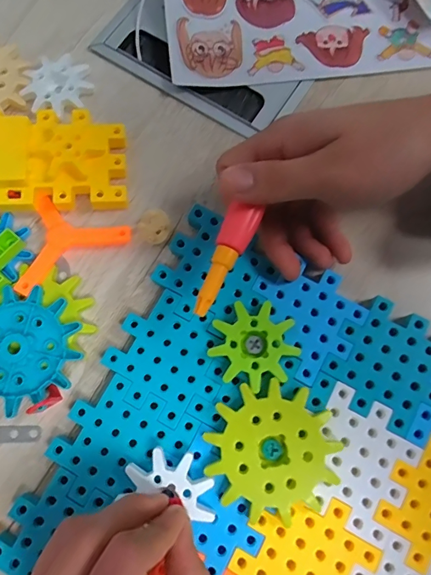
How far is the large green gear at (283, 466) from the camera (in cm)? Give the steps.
Endpoints: (273, 378), (273, 508)
True size ≈ 7.4 cm
Size in the image = 508 - 378 = 130 px
Focal length ≈ 410 px
Distance from the camera = focal length × true size / size in the image = 410 × 7.4 / 130 = 23.3 cm
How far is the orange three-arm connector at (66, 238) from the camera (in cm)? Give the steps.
Endpoints: (51, 200), (15, 292)
True size ≈ 6.6 cm
Size in the image = √((51 - 15)² + (292 - 200)²) = 99 px
Distance from the camera = focal length × true size / size in the image = 410 × 6.6 / 99 = 27.3 cm
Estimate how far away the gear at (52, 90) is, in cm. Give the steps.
Endpoints: (21, 90), (93, 89)
True size ≈ 5.3 cm
Size in the image = √((93 - 21)² + (90 - 89)²) = 72 px
Distance from the camera = focal length × true size / size in the image = 410 × 5.3 / 72 = 30.2 cm
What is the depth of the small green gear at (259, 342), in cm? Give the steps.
Endpoints: (207, 351), (300, 351)
True size ≈ 5.7 cm
Size in the image = 300 - 207 = 93 px
Distance from the camera = focal length × true size / size in the image = 410 × 5.7 / 93 = 25.1 cm
